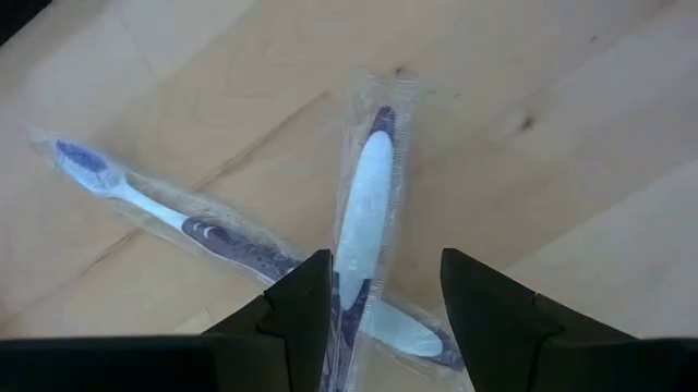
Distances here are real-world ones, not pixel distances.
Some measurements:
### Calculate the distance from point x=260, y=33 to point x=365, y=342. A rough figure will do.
0.13 m.

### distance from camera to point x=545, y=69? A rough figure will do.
0.12 m.

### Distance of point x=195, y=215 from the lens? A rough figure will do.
0.15 m.

